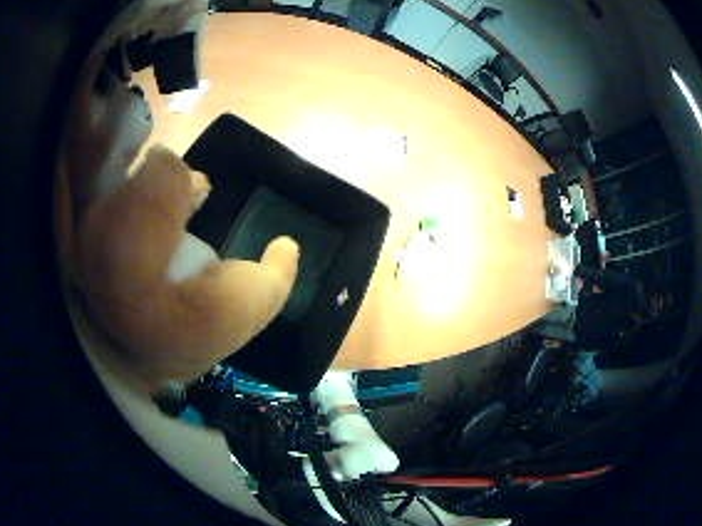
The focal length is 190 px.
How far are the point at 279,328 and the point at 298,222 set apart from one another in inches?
10.34

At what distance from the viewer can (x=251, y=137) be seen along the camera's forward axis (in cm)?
21.2

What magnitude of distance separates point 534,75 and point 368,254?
11.027 ft

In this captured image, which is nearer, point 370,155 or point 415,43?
point 370,155

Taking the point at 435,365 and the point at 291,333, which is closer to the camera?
the point at 291,333

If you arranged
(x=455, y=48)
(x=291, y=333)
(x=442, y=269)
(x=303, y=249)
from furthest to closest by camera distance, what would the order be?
1. (x=455, y=48)
2. (x=442, y=269)
3. (x=303, y=249)
4. (x=291, y=333)

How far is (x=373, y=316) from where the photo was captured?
1.775 ft

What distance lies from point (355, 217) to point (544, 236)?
4.431 ft

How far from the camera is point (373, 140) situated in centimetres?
52.8

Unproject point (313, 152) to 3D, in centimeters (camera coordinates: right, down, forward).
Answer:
(-12.4, -31.5, 48.7)

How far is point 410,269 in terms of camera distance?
51.8cm

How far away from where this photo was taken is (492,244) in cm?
66.1

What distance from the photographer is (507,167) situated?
717mm

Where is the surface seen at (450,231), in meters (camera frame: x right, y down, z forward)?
(0.355, -0.099, 0.602)

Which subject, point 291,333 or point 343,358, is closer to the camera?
point 291,333

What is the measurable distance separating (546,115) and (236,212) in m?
2.03

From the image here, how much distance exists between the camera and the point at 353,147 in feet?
1.69

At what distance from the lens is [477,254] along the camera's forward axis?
2.094 ft

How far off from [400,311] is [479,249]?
422 millimetres

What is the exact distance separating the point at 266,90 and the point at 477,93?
3.02 metres

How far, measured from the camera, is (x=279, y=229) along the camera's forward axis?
0.47m

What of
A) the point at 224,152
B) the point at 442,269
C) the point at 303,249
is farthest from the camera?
the point at 442,269

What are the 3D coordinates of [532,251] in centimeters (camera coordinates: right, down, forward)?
(102.2, 1.1, 76.0)
